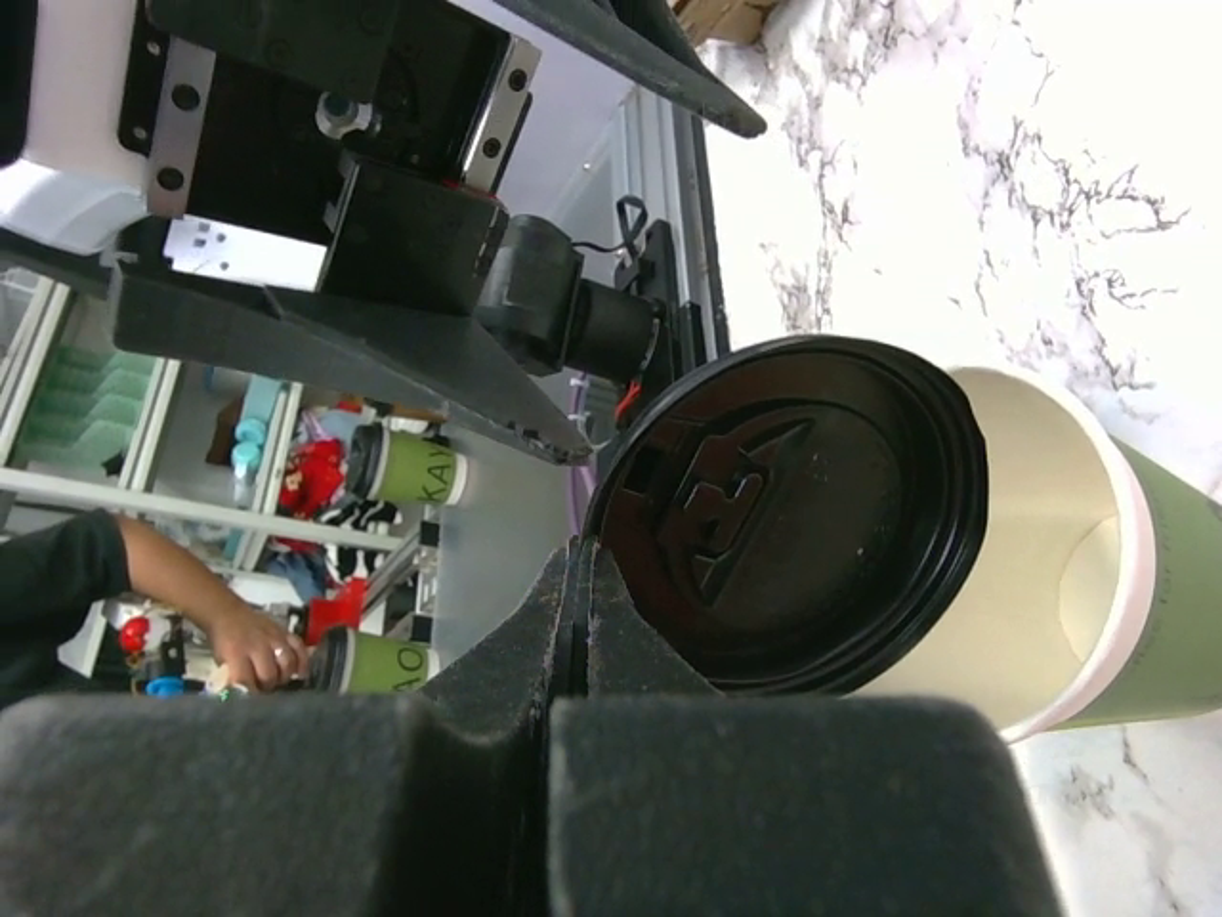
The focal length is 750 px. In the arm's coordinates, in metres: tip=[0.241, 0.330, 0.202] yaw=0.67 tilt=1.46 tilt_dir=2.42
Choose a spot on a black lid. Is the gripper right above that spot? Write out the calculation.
Black lid: pixel (791, 511)
Spot straight below the gripper: (744, 594)
Offset right in the picture ≈ 0.014 m
Offset up in the picture ≈ 0.016 m
Picture right, in the arm's axes = (cos(yaw), sin(yaw)) = (cos(0.67), sin(0.67)) = (0.784, 0.621)
Picture up, in the arm's axes = (-sin(yaw), cos(yaw)) = (-0.621, 0.784)
Move = offset right × picture right + offset up × picture up = 0.014 × (0.784, 0.621) + 0.016 × (-0.621, 0.784) = (0.001, 0.021) m
New position = tip + move = (0.241, 0.330) + (0.001, 0.021) = (0.242, 0.351) m
Length of the move = √(0.001² + 0.021²) = 0.021 m
Lined up (within 0.02 m)? 0.021 ≥ 0.02, so no
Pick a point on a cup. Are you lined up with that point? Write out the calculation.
Cup: pixel (1083, 621)
Spot straight below the gripper: (744, 594)
Offset right in the picture ≈ 0.005 m
Offset up in the picture ≈ 0.011 m, after correcting for the viewing angle (in raw pixels, the point is below the landing spot)
Picture right, in the arm's axes = (cos(yaw), sin(yaw)) = (cos(0.67), sin(0.67)) = (0.784, 0.621)
Picture up, in the arm's axes = (-sin(yaw), cos(yaw)) = (-0.621, 0.784)
Move = offset right × picture right + offset up × picture up = 0.005 × (0.784, 0.621) + 0.011 × (-0.621, 0.784) = (-0.003, 0.012) m
New position = tip + move = (0.241, 0.330) + (-0.003, 0.012) = (0.238, 0.342) m
Length of the move = √((-0.003)² + 0.012²) = 0.012 m
Lined up (within 0.02 m)? 0.012 < 0.02, so yes
